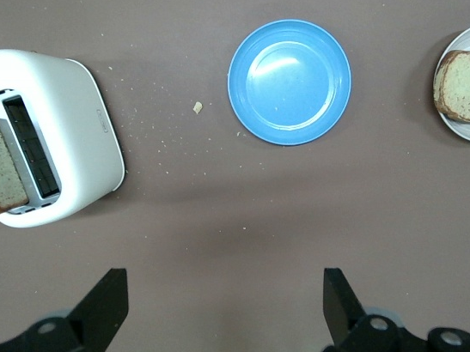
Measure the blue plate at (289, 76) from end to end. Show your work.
Physical span ≈ 19.8 cm
Edges: (289, 20), (289, 144)
Span in pixels = 144 - 20 = 124 px
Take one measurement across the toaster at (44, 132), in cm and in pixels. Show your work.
Physical span ≈ 20.9 cm
Edges: (23, 51), (67, 216)
Span in pixels = √((67 - 23)² + (216 - 51)²) = 171 px
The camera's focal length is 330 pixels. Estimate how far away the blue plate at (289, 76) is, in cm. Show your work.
Distance from the camera = focal length × physical span / span in pixels = 330 × 19.8 / 124 = 52.7 cm
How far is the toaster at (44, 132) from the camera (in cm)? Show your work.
Distance from the camera = focal length × physical span / span in pixels = 330 × 20.9 / 171 = 40.3 cm
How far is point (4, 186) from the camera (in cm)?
38.4
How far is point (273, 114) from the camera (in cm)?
55.3
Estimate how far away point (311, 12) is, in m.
0.54
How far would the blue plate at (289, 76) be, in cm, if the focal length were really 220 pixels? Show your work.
Distance from the camera = focal length × physical span / span in pixels = 220 × 19.8 / 124 = 35.1 cm
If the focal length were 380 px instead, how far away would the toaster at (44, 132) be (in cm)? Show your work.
Distance from the camera = focal length × physical span / span in pixels = 380 × 20.9 / 171 = 46.4 cm
